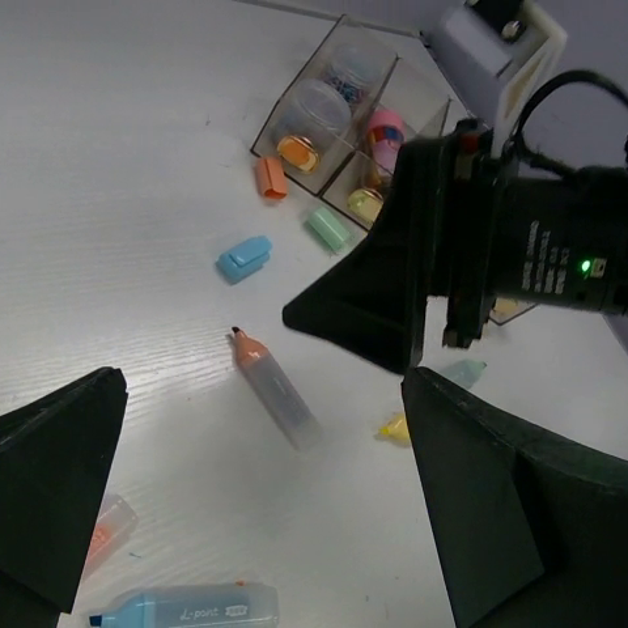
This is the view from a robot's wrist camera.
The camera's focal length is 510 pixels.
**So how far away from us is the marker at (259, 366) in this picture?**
0.371 metres

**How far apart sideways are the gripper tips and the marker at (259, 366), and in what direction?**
0.010 metres left

